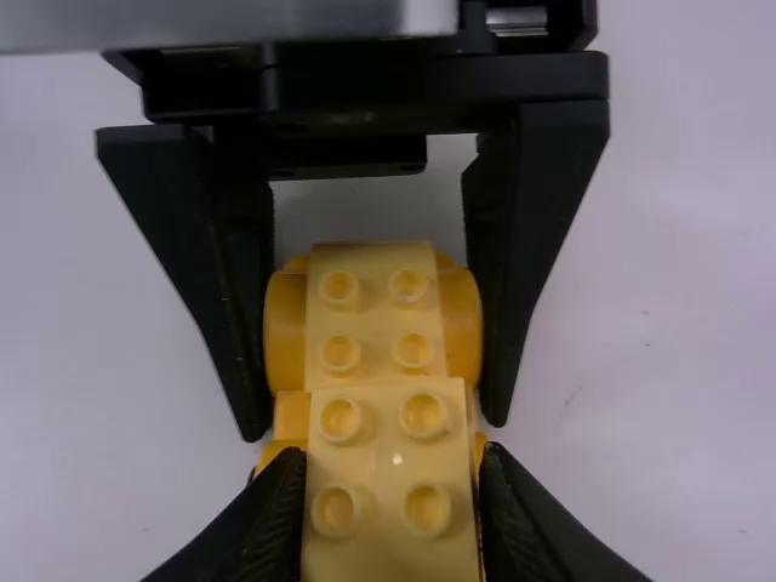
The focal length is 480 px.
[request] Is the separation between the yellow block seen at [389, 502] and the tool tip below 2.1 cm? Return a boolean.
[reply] True
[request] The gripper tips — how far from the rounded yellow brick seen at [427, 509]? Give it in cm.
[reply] Around 1.3 cm to the rounded yellow brick seen at [427, 509].
